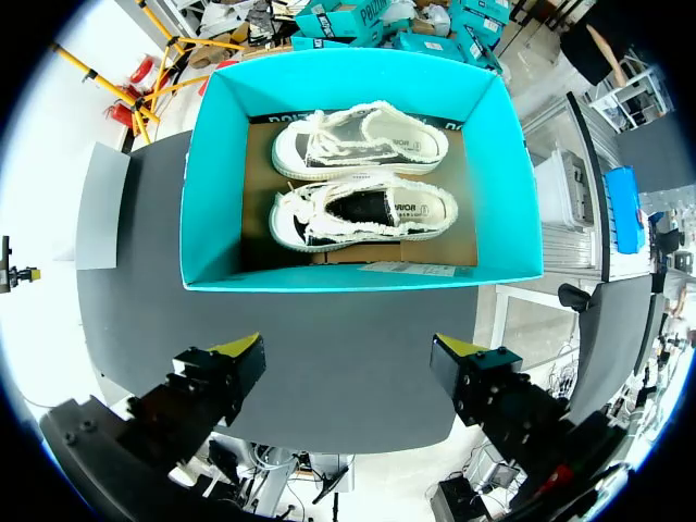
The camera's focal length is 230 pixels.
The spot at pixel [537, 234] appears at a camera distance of 19.7 cm.
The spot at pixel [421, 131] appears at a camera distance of 29.4 cm.
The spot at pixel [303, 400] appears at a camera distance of 35.4 cm.
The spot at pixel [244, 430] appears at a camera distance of 35.3 cm.
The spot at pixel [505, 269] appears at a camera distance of 26.4 cm.
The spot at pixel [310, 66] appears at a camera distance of 21.4 cm.
